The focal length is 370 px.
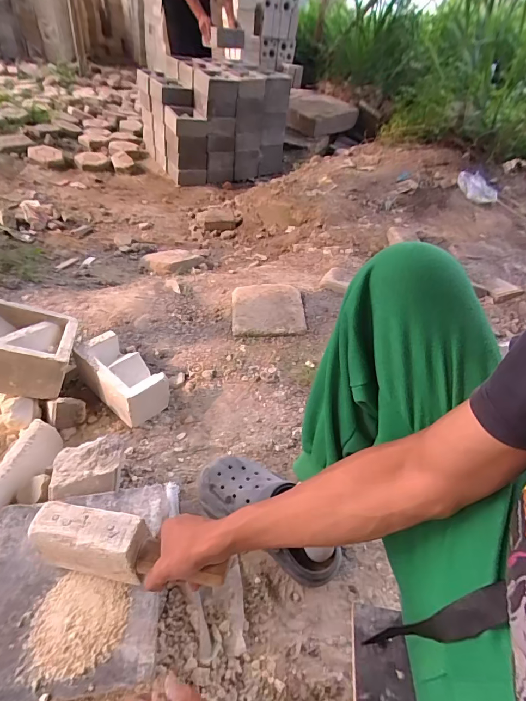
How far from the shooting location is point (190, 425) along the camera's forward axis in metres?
0.798

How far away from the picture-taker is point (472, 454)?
298 millimetres

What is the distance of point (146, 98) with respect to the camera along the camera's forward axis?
2036 millimetres

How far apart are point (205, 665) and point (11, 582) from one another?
0.939ft

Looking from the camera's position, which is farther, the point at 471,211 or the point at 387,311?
the point at 471,211

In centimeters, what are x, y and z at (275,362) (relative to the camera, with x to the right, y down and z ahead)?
(3.3, 3.0, 93.6)

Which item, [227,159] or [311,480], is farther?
[227,159]

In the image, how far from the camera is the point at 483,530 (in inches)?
12.95

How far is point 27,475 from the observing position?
631 millimetres

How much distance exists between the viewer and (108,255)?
161.6 centimetres

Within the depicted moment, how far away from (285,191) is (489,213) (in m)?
0.951

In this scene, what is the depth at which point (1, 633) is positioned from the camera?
46.6 centimetres

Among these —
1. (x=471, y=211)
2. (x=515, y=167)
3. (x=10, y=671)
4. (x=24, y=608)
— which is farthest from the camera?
(x=515, y=167)

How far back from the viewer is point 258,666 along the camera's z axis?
518 millimetres

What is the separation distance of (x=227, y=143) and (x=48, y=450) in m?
2.233

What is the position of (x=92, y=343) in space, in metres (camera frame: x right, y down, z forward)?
(-0.373, -0.016, 0.805)

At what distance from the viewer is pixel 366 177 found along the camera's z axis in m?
1.813

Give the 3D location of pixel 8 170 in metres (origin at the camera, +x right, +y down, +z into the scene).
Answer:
(-1.342, -0.951, 1.945)

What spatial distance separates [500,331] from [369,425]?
35.21 inches

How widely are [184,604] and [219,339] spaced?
58.8 centimetres

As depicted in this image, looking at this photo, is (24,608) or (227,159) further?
(227,159)

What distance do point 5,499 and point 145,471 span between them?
22.2 cm

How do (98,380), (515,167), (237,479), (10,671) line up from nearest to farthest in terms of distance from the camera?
1. (10,671)
2. (237,479)
3. (98,380)
4. (515,167)
